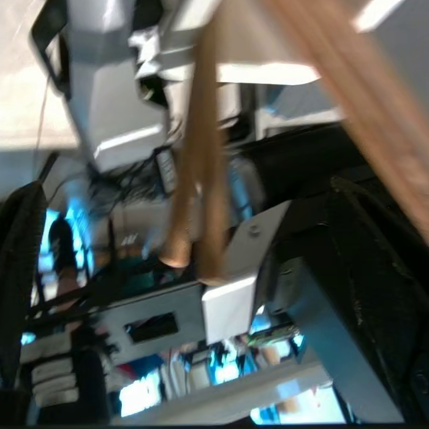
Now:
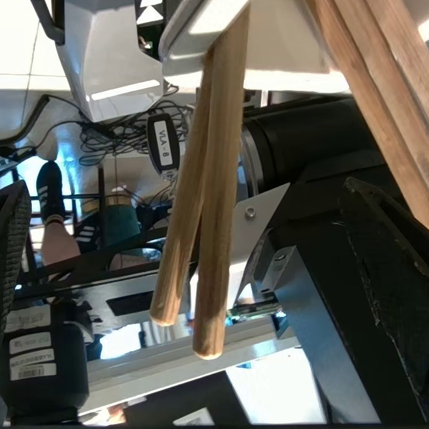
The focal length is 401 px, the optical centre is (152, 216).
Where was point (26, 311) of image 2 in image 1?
[46, 339]
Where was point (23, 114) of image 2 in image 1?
[34, 173]
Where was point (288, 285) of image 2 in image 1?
[299, 300]
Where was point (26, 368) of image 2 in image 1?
[49, 396]
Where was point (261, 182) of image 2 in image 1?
[263, 203]
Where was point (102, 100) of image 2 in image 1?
[109, 150]
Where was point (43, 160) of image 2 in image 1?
[54, 215]
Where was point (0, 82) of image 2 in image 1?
[12, 143]
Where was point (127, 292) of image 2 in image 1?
[144, 314]
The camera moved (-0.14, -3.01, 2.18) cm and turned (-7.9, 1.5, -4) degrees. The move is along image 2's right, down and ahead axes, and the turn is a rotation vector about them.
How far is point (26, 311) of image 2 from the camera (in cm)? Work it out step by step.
Match in image 1: (46, 339)
Lens distortion: small
Without the rotation = (46, 339) rotated by (7.9, -1.5, 4) degrees = (32, 274)
Parallax in y = 274 − 311 = -37 px
Pixels from centre = 274 − 216 = 58 px
Depth = (focal length × move down − pixels from centre × move ahead) / parallax = (401 × (-3.01) − 58 × 2.18) / (-37) = (-1207.01 − 126.44) / (-37) = -1333.45 / (-37) = 36.0 cm
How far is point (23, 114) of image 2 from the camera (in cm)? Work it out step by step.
Match in image 1: (34, 173)
Lens distortion: small
Without the rotation = (34, 173) rotated by (7.9, -1.5, 4) degrees = (25, 106)
Parallax in y = 106 − 114 = -8 px, too small to triangulate
Estimated depth ≈ 117.5 cm
